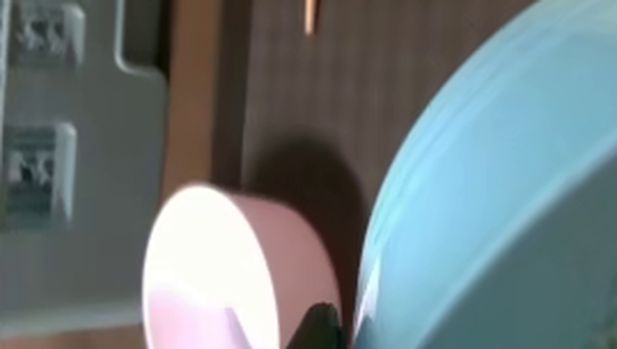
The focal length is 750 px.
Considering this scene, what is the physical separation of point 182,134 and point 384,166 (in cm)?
18.0

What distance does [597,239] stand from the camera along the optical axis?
123 mm

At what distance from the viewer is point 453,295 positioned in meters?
0.071

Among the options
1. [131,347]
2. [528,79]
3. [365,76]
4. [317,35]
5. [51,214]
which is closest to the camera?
[528,79]

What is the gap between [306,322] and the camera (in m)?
0.094

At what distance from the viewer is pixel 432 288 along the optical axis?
0.074 meters

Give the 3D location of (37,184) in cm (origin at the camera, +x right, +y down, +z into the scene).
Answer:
(-15.8, 0.5, 44.8)

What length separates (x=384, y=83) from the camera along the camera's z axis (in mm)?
322

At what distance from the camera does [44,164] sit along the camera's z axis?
0.449 metres

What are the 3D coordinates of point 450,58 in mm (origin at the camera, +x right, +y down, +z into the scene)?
(57, -46, 293)

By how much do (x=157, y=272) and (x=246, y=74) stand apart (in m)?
0.114

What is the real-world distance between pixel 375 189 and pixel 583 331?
200mm

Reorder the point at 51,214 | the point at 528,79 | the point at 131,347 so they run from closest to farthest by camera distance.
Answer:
the point at 528,79 → the point at 51,214 → the point at 131,347

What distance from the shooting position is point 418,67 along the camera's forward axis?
307 mm

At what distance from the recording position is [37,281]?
0.455 metres

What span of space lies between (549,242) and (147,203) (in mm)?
392

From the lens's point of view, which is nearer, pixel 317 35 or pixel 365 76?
pixel 365 76

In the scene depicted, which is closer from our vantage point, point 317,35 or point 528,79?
point 528,79

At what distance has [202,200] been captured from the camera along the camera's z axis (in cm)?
36.4

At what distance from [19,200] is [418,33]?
0.864 ft

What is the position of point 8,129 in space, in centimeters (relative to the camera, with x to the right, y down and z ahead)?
(-17.0, -2.6, 43.0)
